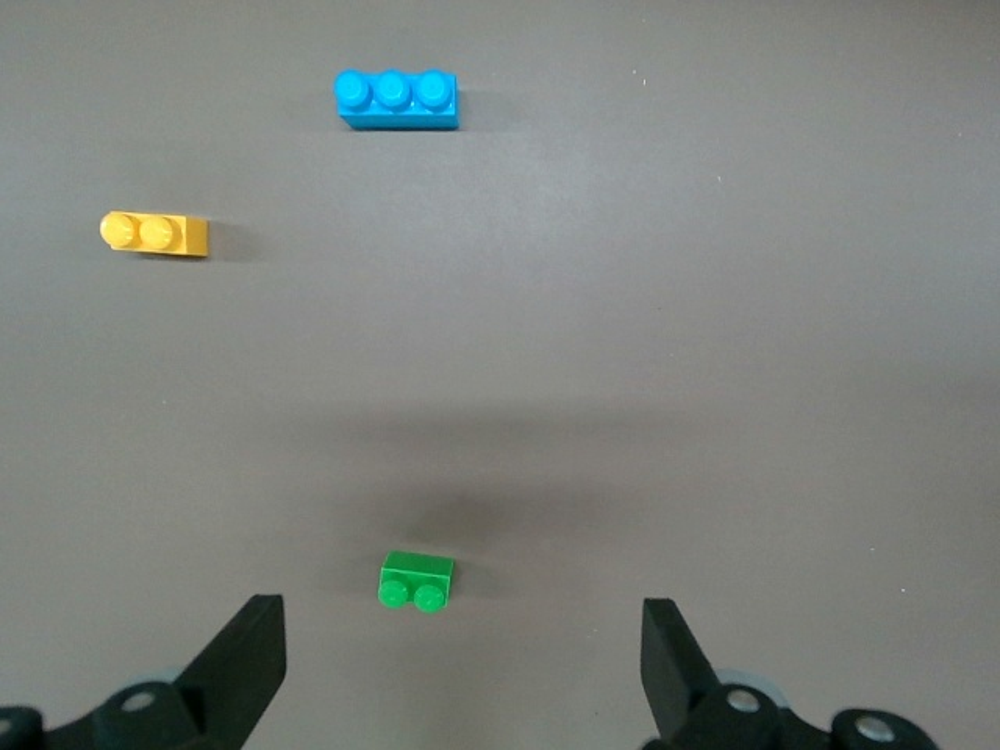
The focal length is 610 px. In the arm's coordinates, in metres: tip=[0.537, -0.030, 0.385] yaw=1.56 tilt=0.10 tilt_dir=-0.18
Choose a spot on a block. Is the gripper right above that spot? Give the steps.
Block: at (391, 100)
Spot straight below the gripper: (500, 370)
Error right in the image ≈ -0.080 m
Error up in the image ≈ 0.220 m
Image right, in the arm's axes = (cos(yaw), sin(yaw)) = (cos(1.56), sin(1.56)) = (0.011, 1.000)
Image up, in the arm's axes = (-sin(yaw), cos(yaw)) = (-1.000, 0.011)
Move = error right × image right + error up × image up = -0.080 × (0.011, 1.000) + 0.220 × (-1.000, 0.011) = (-0.221, -0.078) m
Target = tip + move = (0.537, -0.030) + (-0.221, -0.078) = (0.316, -0.108) m
Distance to move = √((-0.221)² + (-0.078)²) = 0.234 m
Lined up (within 0.02 m)? 0.234 ≥ 0.02, so no
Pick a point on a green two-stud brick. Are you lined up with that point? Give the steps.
Green two-stud brick: at (417, 578)
Spot straight below the gripper: (500, 370)
Error right in the image ≈ -0.075 m
Error up in the image ≈ -0.178 m
Image right, in the arm's axes = (cos(yaw), sin(yaw)) = (cos(1.56), sin(1.56)) = (0.011, 1.000)
Image up, in the arm's axes = (-sin(yaw), cos(yaw)) = (-1.000, 0.011)
Move = error right × image right + error up × image up = -0.075 × (0.011, 1.000) + (-0.178) × (-1.000, 0.011) = (0.177, -0.077) m
Target = tip + move = (0.537, -0.030) + (0.177, -0.077) = (0.714, -0.107) m
Distance to move = √(0.177² + (-0.077)²) = 0.193 m
Lined up (within 0.02 m)? 0.193 ≥ 0.02, so no
